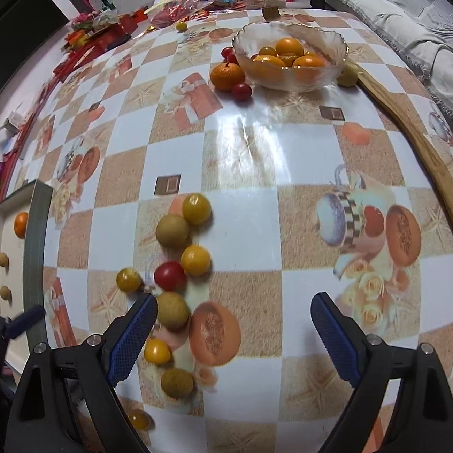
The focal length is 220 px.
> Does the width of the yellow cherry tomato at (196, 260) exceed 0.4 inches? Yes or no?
yes
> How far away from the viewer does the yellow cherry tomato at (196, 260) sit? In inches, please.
Somewhere near 5.9 inches.
